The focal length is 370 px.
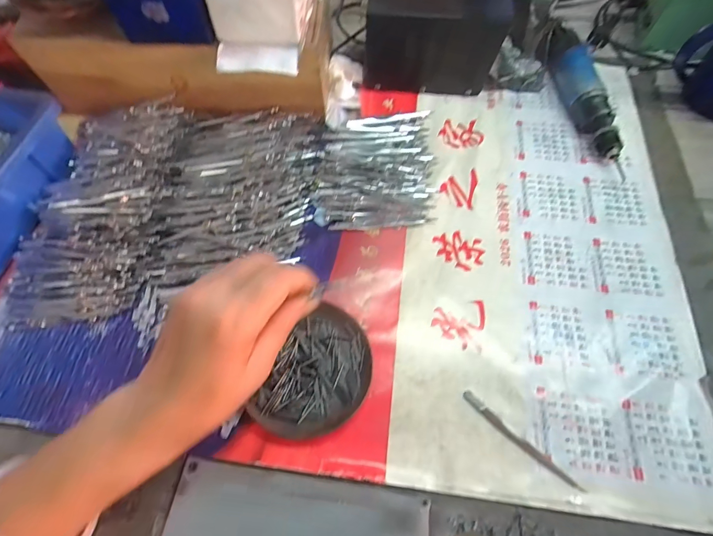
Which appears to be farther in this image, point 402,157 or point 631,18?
point 631,18

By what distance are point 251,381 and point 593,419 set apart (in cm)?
28.7

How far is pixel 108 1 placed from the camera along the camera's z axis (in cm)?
35.3

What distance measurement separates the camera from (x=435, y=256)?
1.275 ft

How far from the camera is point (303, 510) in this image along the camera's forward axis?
0.287 meters

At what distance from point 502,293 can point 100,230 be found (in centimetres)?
40.6

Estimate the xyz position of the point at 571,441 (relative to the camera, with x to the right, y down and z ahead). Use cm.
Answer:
(17.9, 14.4, 30.9)

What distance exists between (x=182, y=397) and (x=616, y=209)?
18.20 inches

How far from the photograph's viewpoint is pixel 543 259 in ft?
1.270

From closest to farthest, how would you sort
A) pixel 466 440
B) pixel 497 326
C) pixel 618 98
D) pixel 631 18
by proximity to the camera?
pixel 466 440, pixel 497 326, pixel 618 98, pixel 631 18

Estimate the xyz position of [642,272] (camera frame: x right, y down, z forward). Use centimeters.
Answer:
(29.3, 0.5, 38.0)

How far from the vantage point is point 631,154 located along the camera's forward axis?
44.8 centimetres

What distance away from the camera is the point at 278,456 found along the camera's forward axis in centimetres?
30.4

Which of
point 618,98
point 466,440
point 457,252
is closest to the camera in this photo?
point 466,440

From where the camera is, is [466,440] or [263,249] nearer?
[466,440]

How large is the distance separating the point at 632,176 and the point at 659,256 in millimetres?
108

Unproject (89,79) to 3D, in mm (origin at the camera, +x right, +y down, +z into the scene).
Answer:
(-322, -228, 448)

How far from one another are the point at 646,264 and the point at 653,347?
9.0 cm

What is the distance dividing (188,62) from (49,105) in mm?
152

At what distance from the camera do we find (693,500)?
11.29 inches

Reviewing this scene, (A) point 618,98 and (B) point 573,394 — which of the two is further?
(A) point 618,98

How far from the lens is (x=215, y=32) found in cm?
38.1

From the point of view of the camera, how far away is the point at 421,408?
32.3 centimetres
